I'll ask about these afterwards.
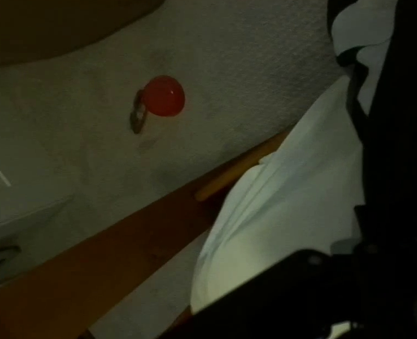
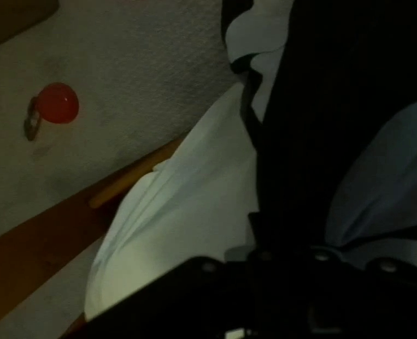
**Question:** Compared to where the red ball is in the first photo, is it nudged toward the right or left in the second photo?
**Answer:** Left.

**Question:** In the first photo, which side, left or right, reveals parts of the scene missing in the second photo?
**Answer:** Left.

